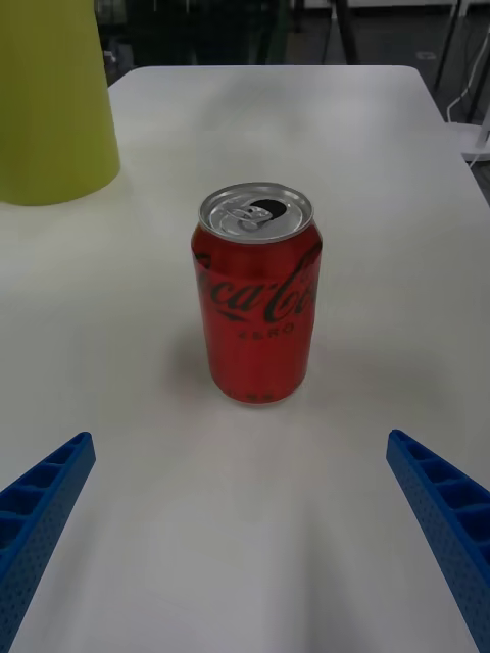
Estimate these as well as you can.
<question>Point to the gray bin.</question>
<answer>Gray bin not found</answer>
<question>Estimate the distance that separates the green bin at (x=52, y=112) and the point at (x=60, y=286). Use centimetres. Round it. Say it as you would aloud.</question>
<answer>Nineteen centimetres</answer>
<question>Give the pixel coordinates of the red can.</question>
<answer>(x=257, y=296)</answer>
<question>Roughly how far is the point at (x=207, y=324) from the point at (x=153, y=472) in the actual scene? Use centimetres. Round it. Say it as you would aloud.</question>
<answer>Nine centimetres</answer>
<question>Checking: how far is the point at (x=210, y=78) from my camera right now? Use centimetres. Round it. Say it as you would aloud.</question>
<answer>Eighty-two centimetres</answer>
